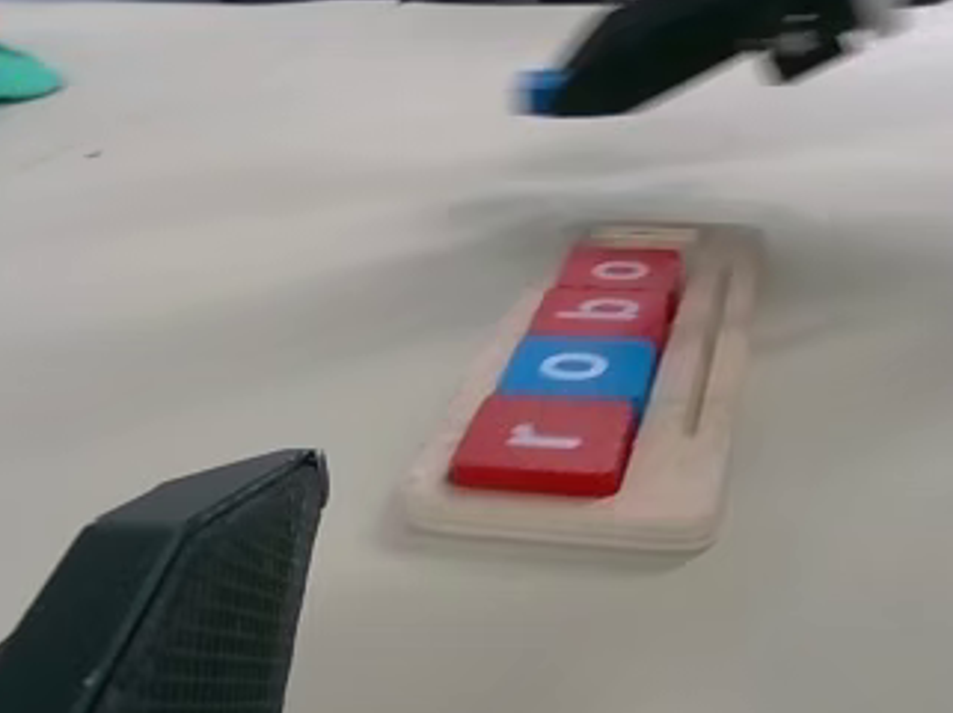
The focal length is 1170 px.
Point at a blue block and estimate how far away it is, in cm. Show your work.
Position in the image: (556, 366)
Edge pixels: (510, 364), (652, 373)
Size in pixels = √((652 − 510)² + (373 − 364)²) = 142 px
Real size ≈ 3.0 cm
Depth = focal length × real size ÷ size in pixels = 1170 × 3.0 ÷ 142 = 24.7 cm
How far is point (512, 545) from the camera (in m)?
0.203
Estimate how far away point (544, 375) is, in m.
0.238
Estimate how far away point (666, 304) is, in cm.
27.6
